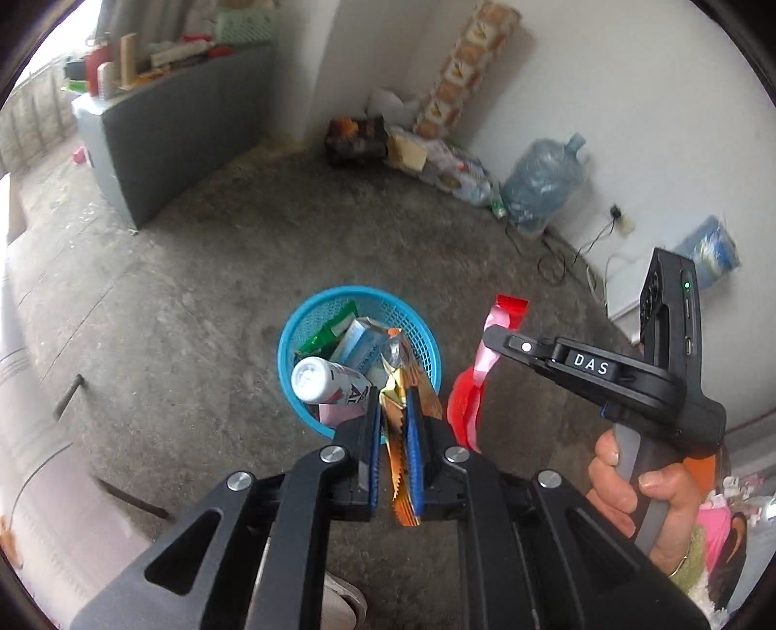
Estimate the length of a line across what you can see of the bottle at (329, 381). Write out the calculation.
Actual size ≈ 5.8 cm
Edge pixels: (323, 403), (336, 363)
Apparent size = √((336 − 323)² + (403 − 363)²) = 42 px
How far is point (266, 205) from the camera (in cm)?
74.5
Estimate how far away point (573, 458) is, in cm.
72.1
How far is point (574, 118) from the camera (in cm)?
80.7
